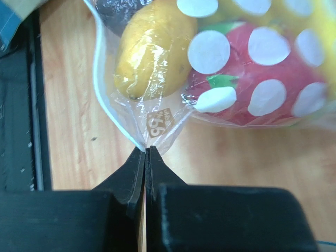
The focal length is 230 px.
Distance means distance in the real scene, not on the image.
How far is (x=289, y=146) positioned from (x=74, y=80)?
33.0 centimetres

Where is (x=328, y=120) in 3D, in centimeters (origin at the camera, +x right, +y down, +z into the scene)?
(17.2, -0.6, 26.0)

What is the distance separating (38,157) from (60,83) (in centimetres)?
13.3

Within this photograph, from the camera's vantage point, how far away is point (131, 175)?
3.68 inches

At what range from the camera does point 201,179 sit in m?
0.282

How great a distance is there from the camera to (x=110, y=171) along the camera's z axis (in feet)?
1.045

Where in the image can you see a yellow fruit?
(154,49)

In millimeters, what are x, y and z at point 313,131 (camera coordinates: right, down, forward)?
(157, 5, 261)

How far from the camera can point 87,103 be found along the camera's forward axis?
35.5cm

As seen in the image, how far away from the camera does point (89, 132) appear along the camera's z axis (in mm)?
342

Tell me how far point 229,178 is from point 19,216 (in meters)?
0.265

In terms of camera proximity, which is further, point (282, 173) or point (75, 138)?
point (75, 138)

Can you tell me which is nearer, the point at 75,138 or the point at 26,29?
the point at 75,138

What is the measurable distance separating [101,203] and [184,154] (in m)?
0.263

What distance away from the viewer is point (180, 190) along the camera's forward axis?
0.115 ft

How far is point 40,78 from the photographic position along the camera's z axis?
399mm

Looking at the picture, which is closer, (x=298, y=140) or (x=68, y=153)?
(x=298, y=140)

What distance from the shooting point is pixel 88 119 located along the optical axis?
348mm
